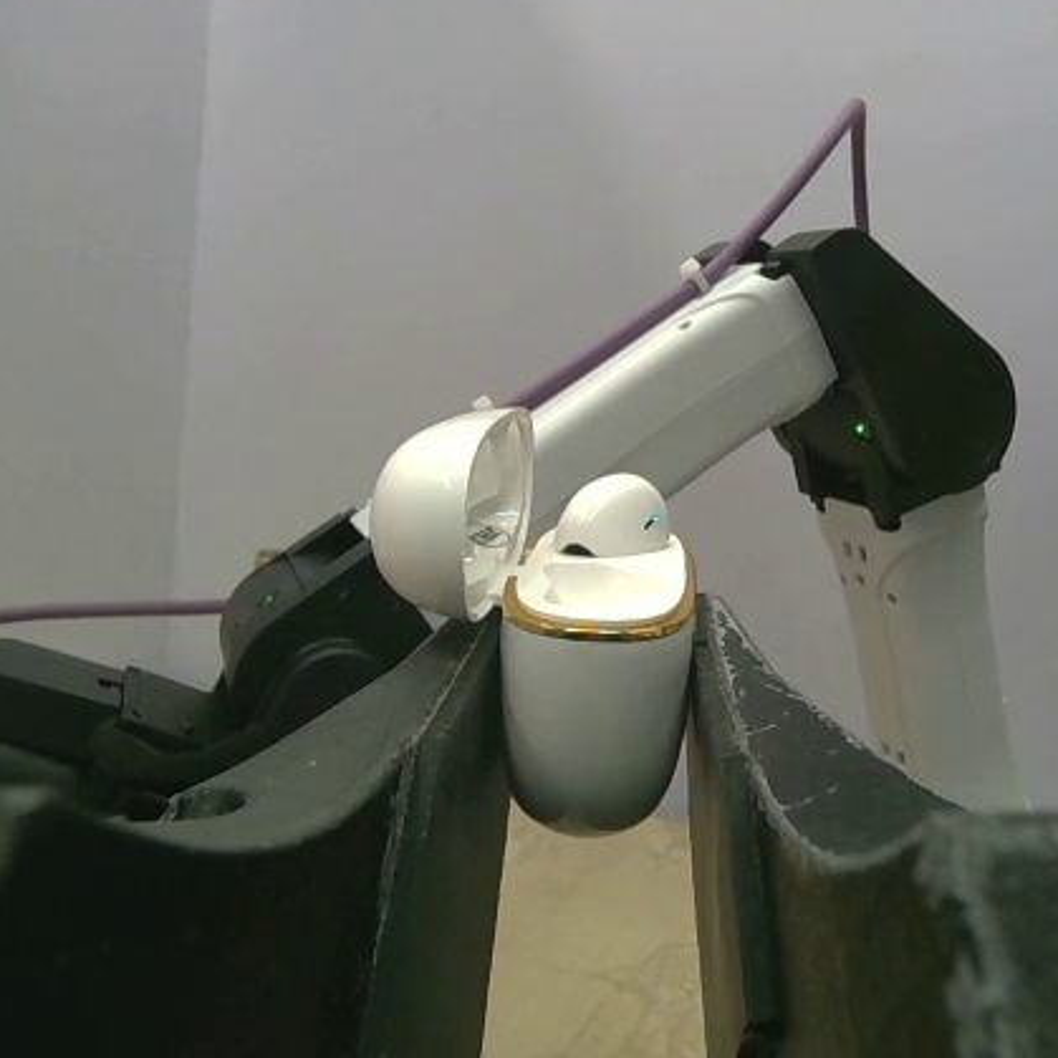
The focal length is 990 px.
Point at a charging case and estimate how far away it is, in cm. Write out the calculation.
Location: (597, 635)
Opposite edges: (450, 420), (667, 785)
Span in the image = sqrt((667 - 450)**2 + (785 - 420)**2) = 425 px
True span ~ 5.3 cm
Depth = focal length * true span / span in the image = 990 * 5.3 / 425 = 12.3 cm
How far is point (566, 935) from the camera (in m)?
0.62
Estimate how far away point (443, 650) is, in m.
0.12
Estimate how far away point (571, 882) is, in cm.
68.6
